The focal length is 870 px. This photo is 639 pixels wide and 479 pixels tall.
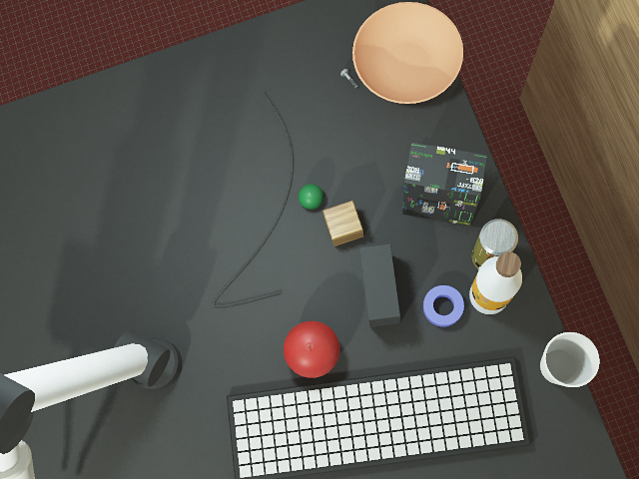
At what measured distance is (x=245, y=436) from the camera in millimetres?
1281

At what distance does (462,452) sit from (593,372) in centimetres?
22.1

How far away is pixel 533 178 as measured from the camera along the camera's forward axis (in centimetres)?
226.1

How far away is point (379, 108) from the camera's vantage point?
1404mm

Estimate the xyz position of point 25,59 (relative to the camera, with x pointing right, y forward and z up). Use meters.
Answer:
(-0.828, 2.463, 0.508)

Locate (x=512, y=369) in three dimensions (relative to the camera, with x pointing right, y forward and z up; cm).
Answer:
(28.5, 127.5, -19.2)

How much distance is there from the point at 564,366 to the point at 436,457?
233mm

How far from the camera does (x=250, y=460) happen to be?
127.6cm

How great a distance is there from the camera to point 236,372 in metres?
1.322

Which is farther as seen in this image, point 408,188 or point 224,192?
point 224,192

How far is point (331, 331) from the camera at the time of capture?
1.271 meters

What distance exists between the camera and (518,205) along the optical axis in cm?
224.8

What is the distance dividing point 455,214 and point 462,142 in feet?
0.477

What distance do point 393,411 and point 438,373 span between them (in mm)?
87

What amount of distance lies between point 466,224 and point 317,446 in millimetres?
406

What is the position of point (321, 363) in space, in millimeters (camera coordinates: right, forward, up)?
(4, 1248, -179)

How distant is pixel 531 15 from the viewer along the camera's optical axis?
237.0cm

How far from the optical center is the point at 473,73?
2.344 metres

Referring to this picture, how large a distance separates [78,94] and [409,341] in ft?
2.242

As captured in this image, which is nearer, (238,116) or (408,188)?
(408,188)
